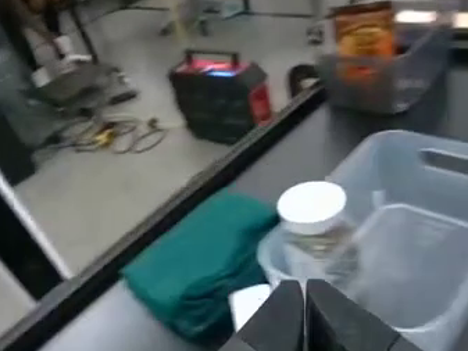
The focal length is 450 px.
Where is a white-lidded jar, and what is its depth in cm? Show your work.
Position in the image: (321, 250)
Edges: (286, 243), (353, 230)
Apparent size = sqrt((353 - 286)^2 + (243 - 230)^2) = 68 px
Physical size ≈ 5.0 cm
Distance from the camera = focal length * physical size / apparent size = 450 * 5.0 / 68 = 33.1 cm
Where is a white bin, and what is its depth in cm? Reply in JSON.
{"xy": [439, 189], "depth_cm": 42.1}
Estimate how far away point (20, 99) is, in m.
2.87
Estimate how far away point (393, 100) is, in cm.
57.7
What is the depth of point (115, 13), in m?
5.09
